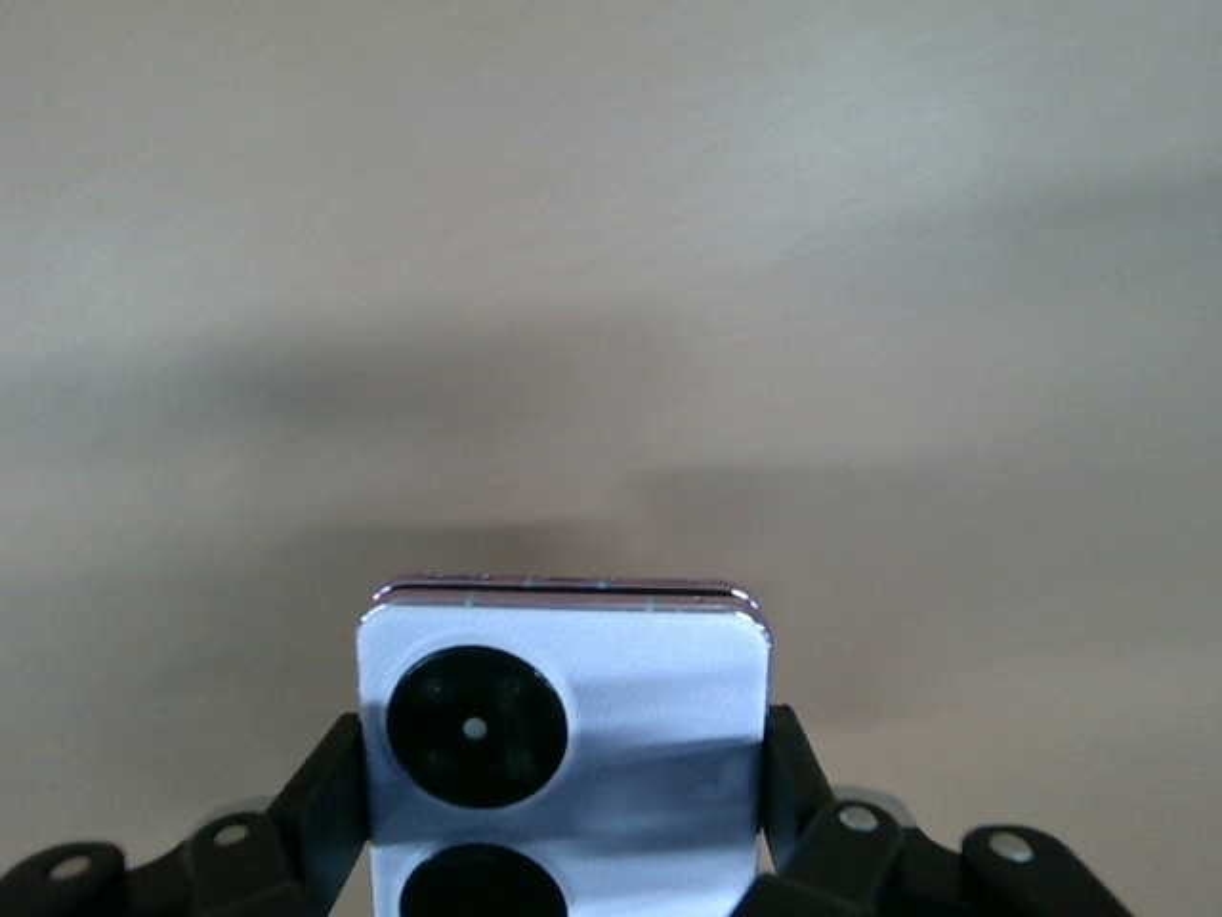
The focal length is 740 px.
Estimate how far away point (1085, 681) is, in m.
0.24
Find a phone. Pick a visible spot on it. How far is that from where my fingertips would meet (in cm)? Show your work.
Where the fingertips would meet: pixel (567, 730), depth: about 16.4 cm
Phone: pixel (562, 730), depth: about 13.0 cm
Ahead = object depth - fingertip depth = 13.0 - 16.4 = -3.4 cm
Right of the fingertips: about 0.1 cm
Down from the fingertips: about -1.2 cm
Straight-line distance = sqrt(ahead^2 + right^2 + down^2) = sqrt((-3.4)^2 + 0.1^2 + (-1.2)^2) = 3.6 cm
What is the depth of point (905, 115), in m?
0.20
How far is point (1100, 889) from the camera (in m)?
0.09
